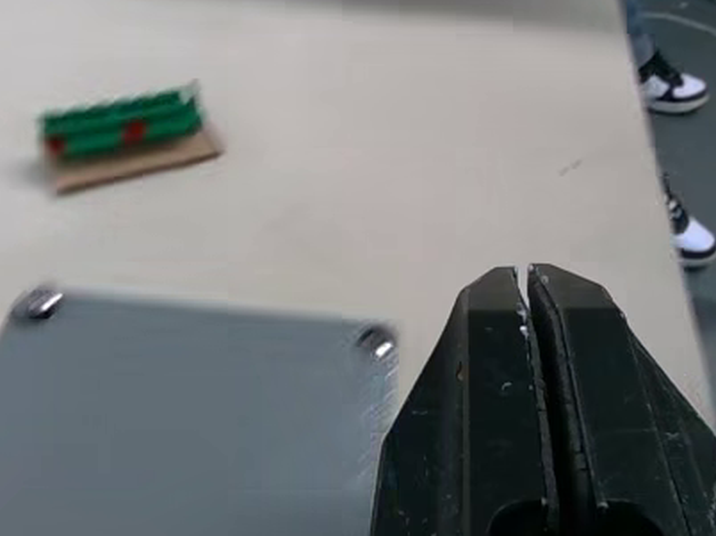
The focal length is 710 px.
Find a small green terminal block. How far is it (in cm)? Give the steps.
Pixel: (132, 121)
Edges: (116, 99), (126, 148)
Span in the image = √((126 − 116)² + (148 − 99)²) = 50 px
Actual span ≈ 1.5 cm
Distance = focal length × actual span / span in the image = 710 × 1.5 / 50 = 21.3 cm
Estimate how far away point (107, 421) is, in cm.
12.6
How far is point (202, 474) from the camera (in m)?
0.123
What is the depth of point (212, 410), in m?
0.130
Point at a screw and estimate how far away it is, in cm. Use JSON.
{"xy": [34, 305], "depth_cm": 13.8}
